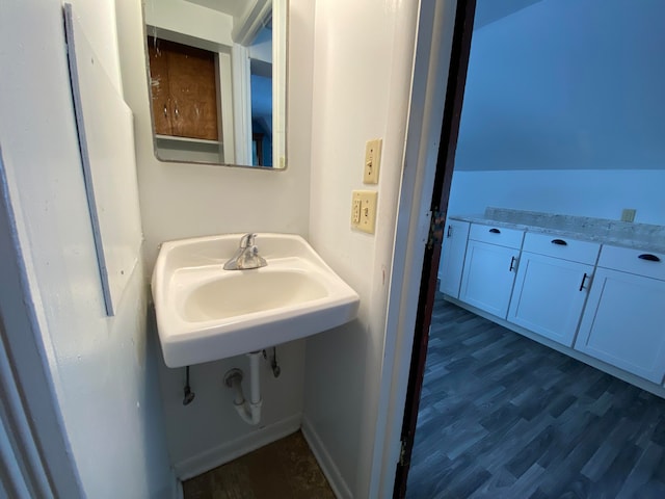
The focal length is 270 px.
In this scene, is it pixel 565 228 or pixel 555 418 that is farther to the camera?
pixel 565 228

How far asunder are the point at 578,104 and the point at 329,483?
2511 mm

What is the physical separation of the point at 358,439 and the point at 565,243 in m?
1.93

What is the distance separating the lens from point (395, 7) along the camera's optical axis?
0.62 meters

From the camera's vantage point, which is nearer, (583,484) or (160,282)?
(160,282)

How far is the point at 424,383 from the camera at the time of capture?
1.60 m

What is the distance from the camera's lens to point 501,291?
2.25m

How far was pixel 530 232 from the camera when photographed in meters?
2.04

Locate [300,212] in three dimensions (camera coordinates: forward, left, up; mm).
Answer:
(1128, 132, 153)

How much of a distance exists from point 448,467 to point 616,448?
83 centimetres

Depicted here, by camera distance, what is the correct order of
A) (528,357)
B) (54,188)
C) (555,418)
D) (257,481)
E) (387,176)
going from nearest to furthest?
(54,188), (387,176), (257,481), (555,418), (528,357)

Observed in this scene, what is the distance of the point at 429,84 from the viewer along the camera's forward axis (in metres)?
0.60

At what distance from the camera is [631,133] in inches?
67.6

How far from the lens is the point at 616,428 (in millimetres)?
1360

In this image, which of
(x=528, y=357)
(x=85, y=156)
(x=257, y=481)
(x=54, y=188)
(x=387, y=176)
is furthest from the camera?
(x=528, y=357)

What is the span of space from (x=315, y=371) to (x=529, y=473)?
979mm

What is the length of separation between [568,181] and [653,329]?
126 cm

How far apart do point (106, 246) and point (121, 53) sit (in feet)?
2.30

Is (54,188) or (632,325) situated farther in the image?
(632,325)

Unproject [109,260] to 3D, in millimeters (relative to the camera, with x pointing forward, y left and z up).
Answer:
(427, 350, -17)

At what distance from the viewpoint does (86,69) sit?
384mm

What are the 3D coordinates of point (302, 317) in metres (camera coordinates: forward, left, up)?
(0.68, 0.07, -0.17)

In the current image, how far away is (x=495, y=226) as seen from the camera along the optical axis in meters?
2.25
